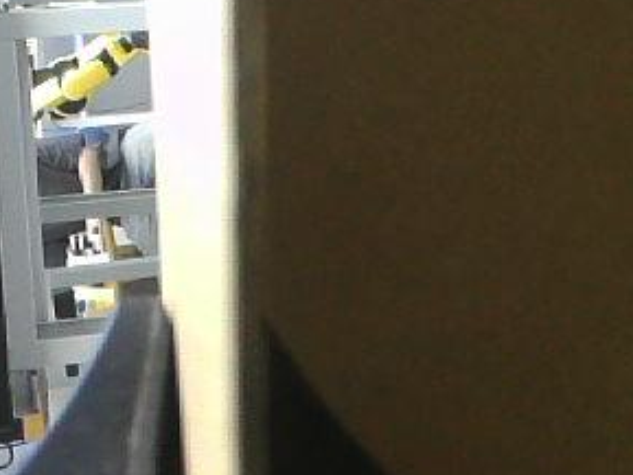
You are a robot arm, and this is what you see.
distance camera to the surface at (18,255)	124.9 centimetres
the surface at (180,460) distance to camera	9.8 centimetres
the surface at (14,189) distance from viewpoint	122.1 centimetres
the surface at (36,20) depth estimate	116.1 centimetres
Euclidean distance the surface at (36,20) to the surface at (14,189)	19.9 centimetres
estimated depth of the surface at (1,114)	118.4 centimetres
